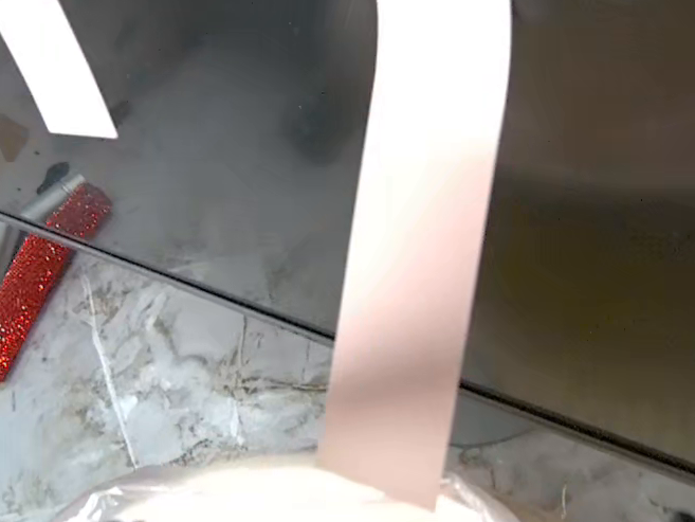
Q: Can you tell how far point <359, 410> is from the camera (m)? Return JSON.
A: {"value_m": 0.107}
Q: Find the distance between point <52, 353> and the camera. Report lengths in m. Return JSON.
A: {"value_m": 0.681}
Q: Tell me if point <650, 514> is farther away than point <379, 57>. Return JSON.
A: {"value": true}
Q: How far does the camera sit from point <66, 408> (m)? Return JSON.
A: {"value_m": 0.654}
Q: Which is more close to camera, point <574, 52> or point <140, 374>? Return JSON.
A: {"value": "point <574, 52>"}
Q: Give me the direct distance from point <52, 353> to point <66, 408>. Report lengths in m. Return JSON.
A: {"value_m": 0.054}
Q: How far is it from point <140, 374> over to point <359, 410> (m)? Return JSON.
A: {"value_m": 0.550}
